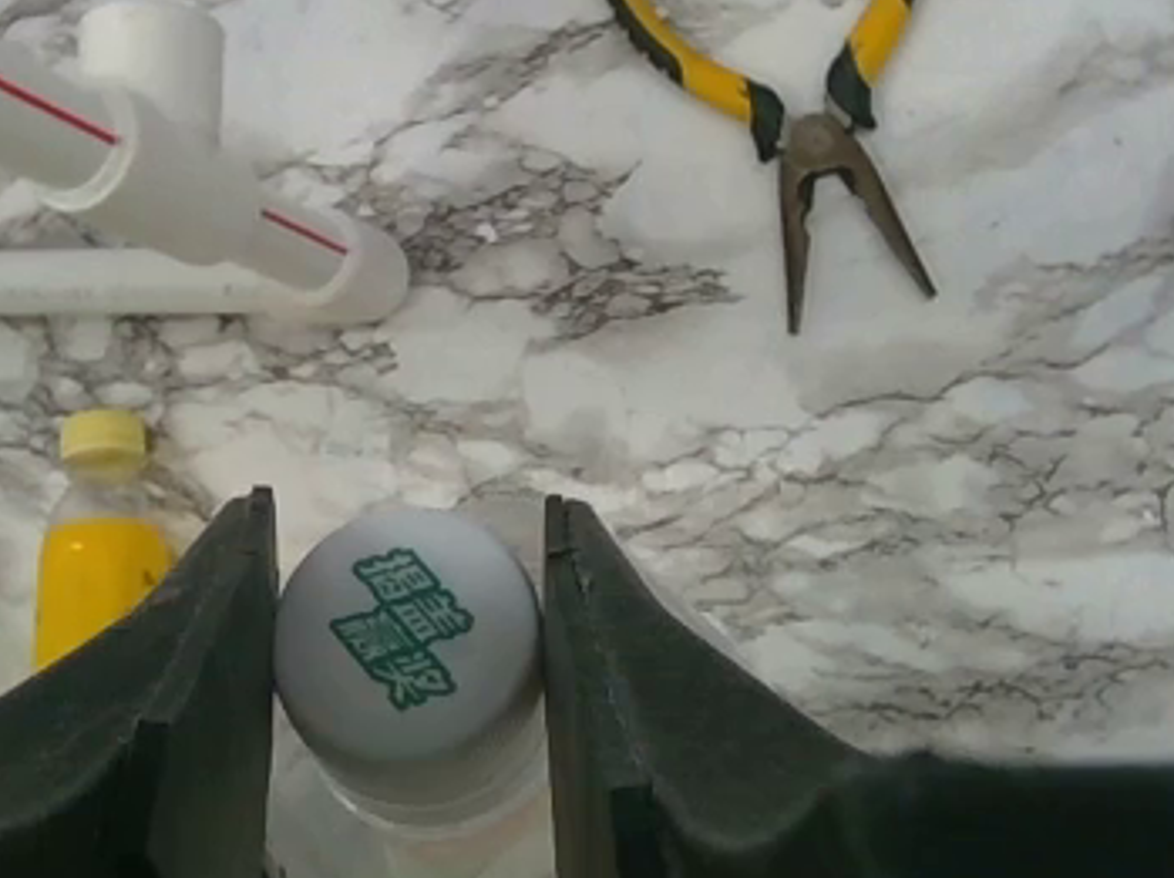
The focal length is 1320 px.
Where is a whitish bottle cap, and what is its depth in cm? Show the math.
Pixel: (412, 624)
Edges: (408, 509), (408, 815)
Span in the image = 815 − 509 = 306 px
True span ≈ 3.0 cm
Distance from the camera = focal length × true span ÷ span in the image = 1320 × 3.0 ÷ 306 = 12.9 cm
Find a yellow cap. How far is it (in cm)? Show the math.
Pixel: (99, 439)
Edges: (62, 437), (146, 437)
Span in the image = 146 − 62 = 84 px
True span ≈ 3.0 cm
Distance from the camera = focal length × true span ÷ span in the image = 1320 × 3.0 ÷ 84 = 47.1 cm
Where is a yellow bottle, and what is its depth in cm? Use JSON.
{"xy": [105, 556], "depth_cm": 45.0}
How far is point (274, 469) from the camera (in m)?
0.485
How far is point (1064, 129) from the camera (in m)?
0.397
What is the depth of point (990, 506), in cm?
39.1
